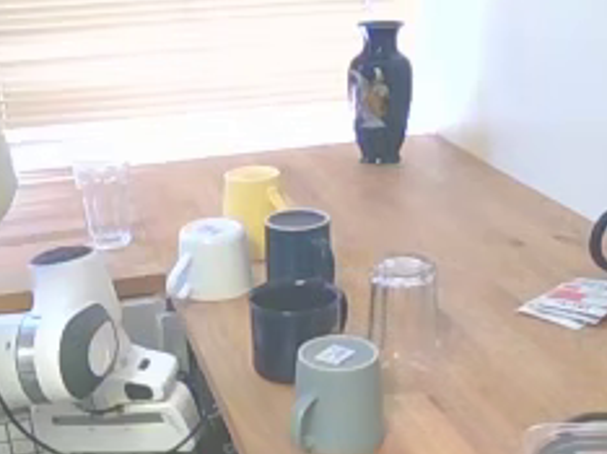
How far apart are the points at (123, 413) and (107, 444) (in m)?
0.05
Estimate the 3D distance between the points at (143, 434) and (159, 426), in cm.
2.4
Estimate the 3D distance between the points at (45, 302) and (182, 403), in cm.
20.5
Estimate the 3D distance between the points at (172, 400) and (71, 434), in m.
0.14
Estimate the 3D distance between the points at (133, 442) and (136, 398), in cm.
7.6
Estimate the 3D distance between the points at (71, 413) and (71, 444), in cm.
4.4
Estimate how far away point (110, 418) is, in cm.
115.9
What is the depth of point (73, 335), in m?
1.00
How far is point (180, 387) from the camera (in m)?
1.14
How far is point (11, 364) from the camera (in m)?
1.00
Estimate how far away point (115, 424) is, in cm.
115.7
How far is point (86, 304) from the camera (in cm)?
104.0
